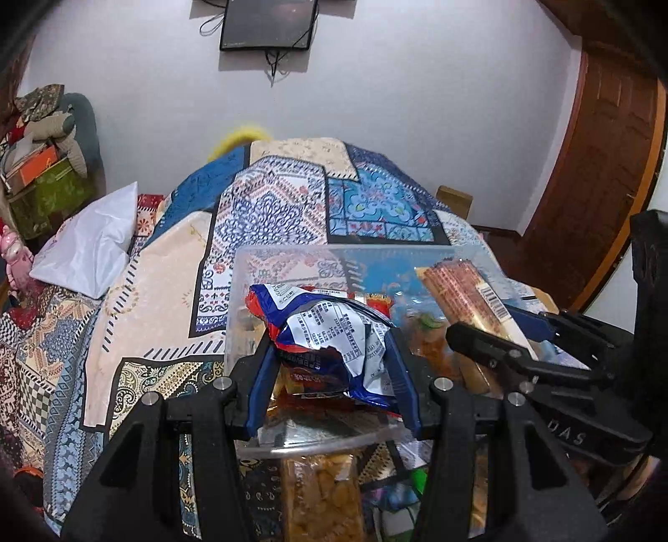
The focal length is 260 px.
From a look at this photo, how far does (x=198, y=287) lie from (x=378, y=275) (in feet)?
0.68

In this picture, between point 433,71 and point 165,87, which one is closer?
point 165,87

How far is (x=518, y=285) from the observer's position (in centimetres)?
36.1

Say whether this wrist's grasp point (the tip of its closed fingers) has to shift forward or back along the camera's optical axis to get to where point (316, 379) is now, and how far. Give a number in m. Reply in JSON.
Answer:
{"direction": "back", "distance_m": 0.024}

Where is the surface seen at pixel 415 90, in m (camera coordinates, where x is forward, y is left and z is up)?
(1.025, -0.410, 0.910)

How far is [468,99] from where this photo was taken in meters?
1.06

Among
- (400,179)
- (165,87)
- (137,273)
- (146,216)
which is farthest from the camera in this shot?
(165,87)

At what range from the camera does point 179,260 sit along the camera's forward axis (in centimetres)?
27.9

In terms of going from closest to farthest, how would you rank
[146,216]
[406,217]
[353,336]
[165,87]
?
[353,336]
[406,217]
[146,216]
[165,87]

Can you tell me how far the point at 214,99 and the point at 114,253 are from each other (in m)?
0.86

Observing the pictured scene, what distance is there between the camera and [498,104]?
1.07 metres

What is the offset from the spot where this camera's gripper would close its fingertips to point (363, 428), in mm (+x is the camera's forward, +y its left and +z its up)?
(38, -22, -86)

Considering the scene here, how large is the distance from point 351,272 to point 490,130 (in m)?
1.56

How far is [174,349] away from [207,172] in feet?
1.24

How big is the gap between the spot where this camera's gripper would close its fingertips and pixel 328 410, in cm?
8.5

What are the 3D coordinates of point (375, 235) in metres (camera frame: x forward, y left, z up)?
(0.401, -0.064, 0.054)

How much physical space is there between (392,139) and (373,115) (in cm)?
17.5

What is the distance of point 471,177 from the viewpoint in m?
1.42

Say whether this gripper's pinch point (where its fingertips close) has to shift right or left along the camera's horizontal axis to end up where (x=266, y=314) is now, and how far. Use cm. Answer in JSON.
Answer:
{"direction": "left", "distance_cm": 3.1}

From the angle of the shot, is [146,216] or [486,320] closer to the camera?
[486,320]

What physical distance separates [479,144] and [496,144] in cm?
14.8

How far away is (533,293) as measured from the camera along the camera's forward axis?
0.35m

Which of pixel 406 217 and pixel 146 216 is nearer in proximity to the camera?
pixel 406 217

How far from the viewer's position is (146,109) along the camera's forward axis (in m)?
0.82

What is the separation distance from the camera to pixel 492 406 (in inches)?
2.53

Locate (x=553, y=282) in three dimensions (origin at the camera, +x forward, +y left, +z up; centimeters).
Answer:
(139.0, -162.7, -9.5)

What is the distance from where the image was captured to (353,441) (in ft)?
0.35
